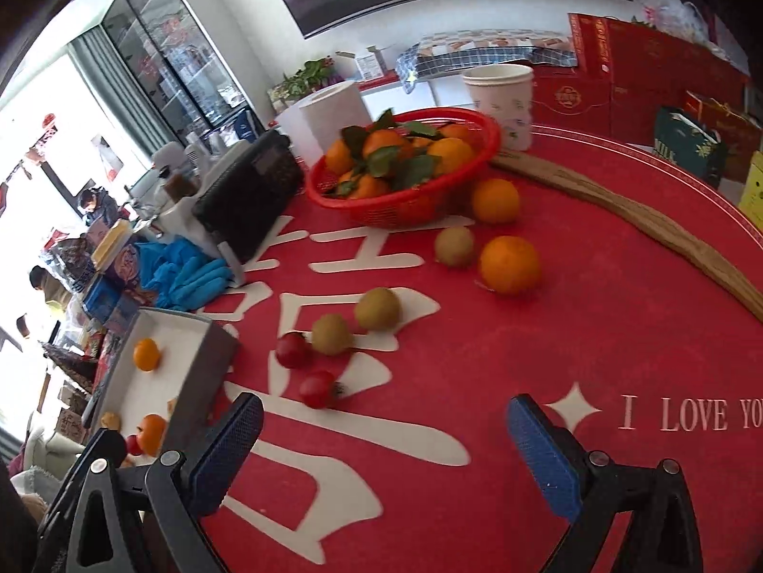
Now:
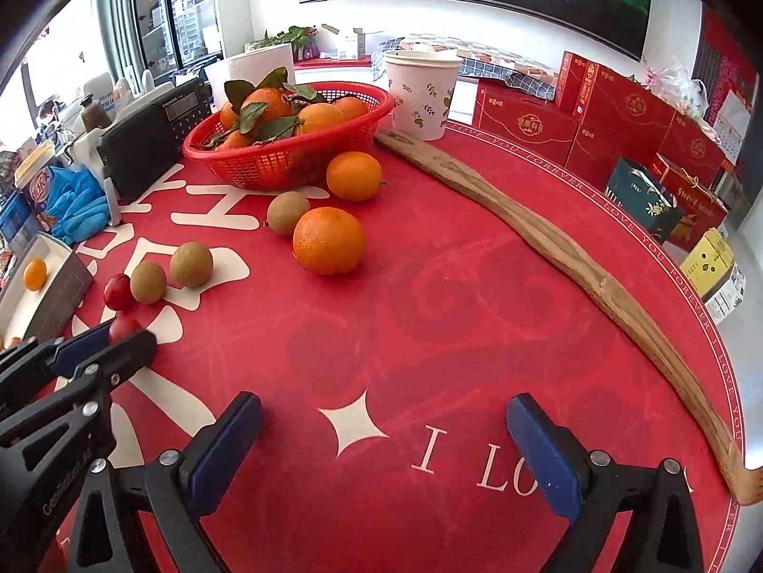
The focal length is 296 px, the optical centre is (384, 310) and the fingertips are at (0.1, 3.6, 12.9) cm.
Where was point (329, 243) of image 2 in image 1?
[524, 268]
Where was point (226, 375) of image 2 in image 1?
[457, 400]
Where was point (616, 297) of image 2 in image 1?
[715, 261]
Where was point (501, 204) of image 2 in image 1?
[615, 202]
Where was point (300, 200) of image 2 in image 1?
[464, 232]
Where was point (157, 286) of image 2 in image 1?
[344, 335]
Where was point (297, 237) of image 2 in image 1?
[488, 267]
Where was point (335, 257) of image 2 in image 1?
[528, 279]
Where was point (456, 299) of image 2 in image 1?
[616, 295]
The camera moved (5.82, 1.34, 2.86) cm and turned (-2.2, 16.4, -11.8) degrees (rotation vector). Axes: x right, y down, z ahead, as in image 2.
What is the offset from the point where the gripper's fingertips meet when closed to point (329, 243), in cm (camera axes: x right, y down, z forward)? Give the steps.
Match in image 1: (524, 268)
Lens distortion: too large to triangulate
Depth by eye ≈ 13.0 cm
Right of the camera = (x - centre x) · depth / focal length = (329 - 384) · 13.0 / 296 = -2.4 cm
Down from the camera = (y - centre y) · depth / focal length = (243 - 310) · 13.0 / 296 = -2.9 cm
Offset = (right, down, depth) - fingertips = (-2.4, -2.9, 13.0) - (0.1, 3.6, 12.9) = (-2.5, -6.5, 0.1) cm
Between the fingers? no
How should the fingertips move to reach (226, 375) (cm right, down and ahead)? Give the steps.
Match in image 1: (457, 400)
Lens distortion: too large to triangulate
Depth by eye ≈ 12.0 cm
Right of the camera ≈ -7.3 cm
Down from the camera ≈ 3.0 cm
Offset = (right, down, depth) - fingertips = (-7.3, 3.0, 12.0) - (0.1, 3.6, 12.9) = (-7.4, -0.6, -0.9) cm
Between the fingers? no
